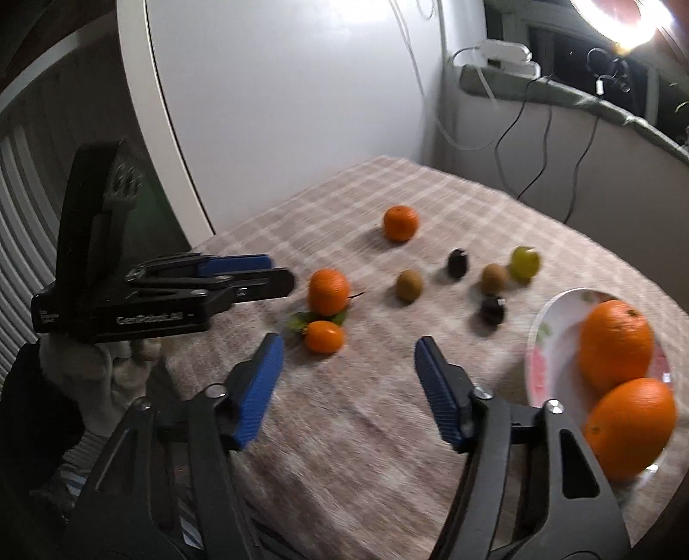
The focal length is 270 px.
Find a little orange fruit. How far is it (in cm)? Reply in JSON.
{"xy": [328, 286], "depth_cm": 20.4}
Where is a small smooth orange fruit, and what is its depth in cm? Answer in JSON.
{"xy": [400, 220], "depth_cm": 26.8}
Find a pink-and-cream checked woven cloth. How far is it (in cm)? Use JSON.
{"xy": [350, 467], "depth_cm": 12.8}
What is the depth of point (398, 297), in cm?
22.5
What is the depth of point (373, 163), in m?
0.454
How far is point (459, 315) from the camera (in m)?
0.203
